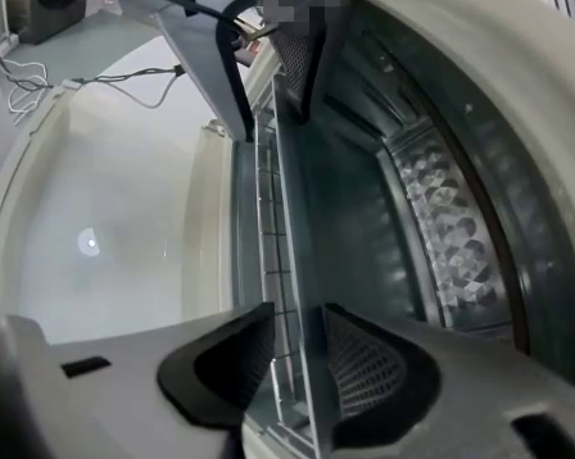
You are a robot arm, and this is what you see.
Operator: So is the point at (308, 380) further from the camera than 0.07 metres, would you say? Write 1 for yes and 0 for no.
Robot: 1
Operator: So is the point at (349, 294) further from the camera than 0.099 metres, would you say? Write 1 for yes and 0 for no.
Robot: 1
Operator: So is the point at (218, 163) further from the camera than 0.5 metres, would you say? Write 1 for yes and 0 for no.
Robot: 0
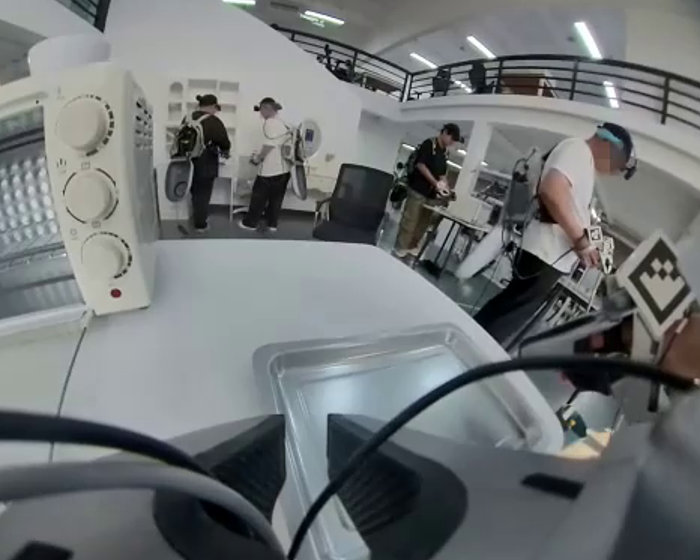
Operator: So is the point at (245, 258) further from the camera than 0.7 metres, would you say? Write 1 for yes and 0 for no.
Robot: 0
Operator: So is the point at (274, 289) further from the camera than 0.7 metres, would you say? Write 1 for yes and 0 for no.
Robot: 0
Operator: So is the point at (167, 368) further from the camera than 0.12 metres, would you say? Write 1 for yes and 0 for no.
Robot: 1
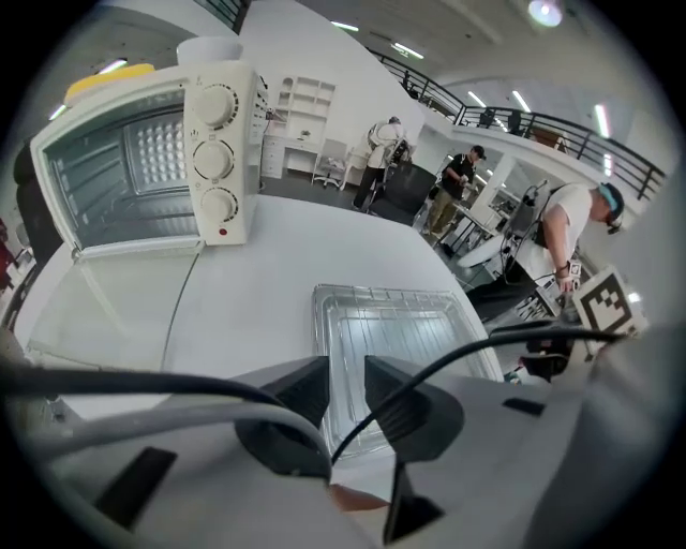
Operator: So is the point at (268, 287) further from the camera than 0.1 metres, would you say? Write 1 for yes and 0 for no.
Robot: 1
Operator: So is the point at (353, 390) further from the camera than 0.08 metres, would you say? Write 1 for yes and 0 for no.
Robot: 1
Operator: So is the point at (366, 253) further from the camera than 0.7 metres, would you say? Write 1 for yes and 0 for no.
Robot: 0
